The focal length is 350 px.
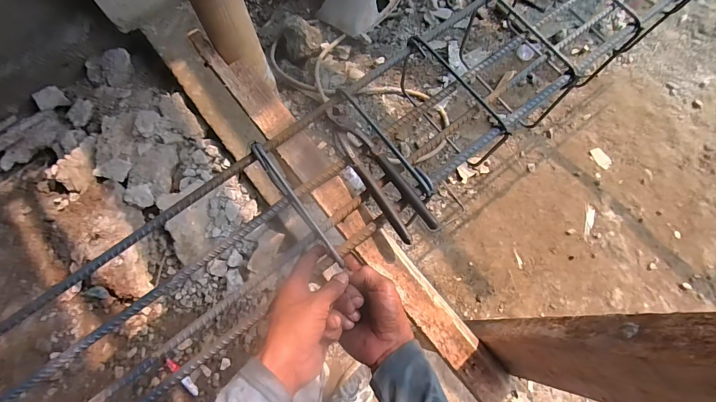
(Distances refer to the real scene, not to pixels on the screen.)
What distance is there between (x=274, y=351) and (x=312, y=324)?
0.145 ft

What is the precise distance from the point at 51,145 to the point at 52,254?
0.52 m

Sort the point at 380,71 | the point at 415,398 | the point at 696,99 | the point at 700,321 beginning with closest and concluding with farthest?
the point at 700,321 < the point at 415,398 < the point at 380,71 < the point at 696,99

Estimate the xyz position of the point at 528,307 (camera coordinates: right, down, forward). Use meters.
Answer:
(0.620, 0.390, 1.265)

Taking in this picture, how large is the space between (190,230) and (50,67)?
3.459 feet

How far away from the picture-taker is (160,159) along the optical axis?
1473 mm

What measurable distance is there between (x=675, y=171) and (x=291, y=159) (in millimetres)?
1708

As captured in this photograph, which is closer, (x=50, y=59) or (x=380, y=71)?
(x=380, y=71)

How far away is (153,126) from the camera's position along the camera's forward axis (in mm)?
1519

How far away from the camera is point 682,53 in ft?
5.25

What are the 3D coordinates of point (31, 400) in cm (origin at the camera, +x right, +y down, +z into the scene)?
(-112.2, 68.5, 119.5)

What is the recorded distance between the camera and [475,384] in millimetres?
416

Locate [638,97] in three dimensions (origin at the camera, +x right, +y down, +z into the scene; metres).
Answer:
(1.218, -0.451, 1.508)

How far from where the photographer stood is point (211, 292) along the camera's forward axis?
132.5 cm

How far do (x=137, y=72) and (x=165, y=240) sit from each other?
0.90m

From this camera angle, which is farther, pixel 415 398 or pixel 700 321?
pixel 415 398

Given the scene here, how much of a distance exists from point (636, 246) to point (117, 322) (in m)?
1.68

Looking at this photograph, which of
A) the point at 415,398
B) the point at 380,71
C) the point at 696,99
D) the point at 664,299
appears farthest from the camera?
the point at 696,99

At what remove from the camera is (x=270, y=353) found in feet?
1.11

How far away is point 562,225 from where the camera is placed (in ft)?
4.55

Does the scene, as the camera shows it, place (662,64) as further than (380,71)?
Yes

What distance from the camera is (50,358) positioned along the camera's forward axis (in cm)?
128.4

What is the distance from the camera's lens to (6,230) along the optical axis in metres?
1.49
